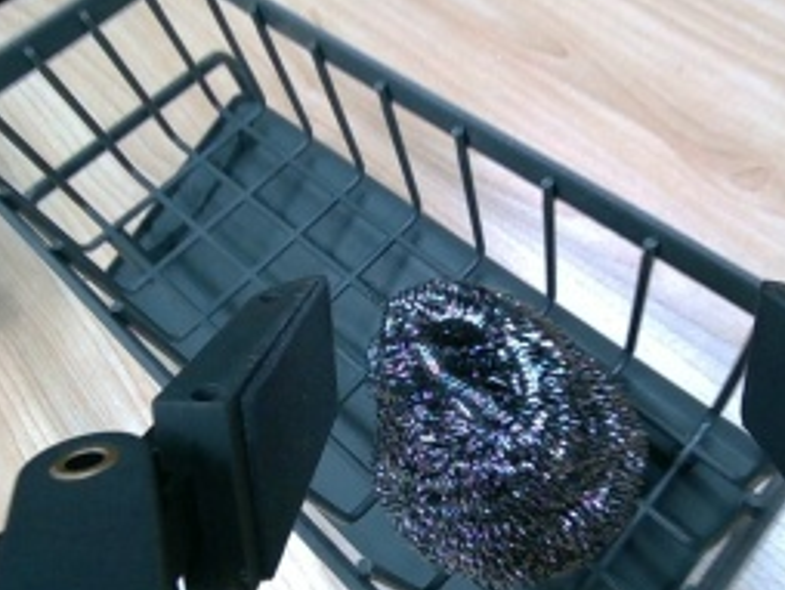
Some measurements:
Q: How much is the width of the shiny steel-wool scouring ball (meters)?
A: 0.061 m
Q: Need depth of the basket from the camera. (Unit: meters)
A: 0.247 m
